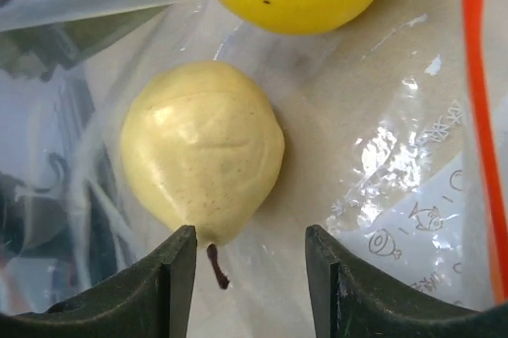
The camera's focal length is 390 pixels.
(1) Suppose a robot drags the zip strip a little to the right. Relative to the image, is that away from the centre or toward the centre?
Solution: away from the centre
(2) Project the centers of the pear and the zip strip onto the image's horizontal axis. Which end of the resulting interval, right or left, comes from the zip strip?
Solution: right
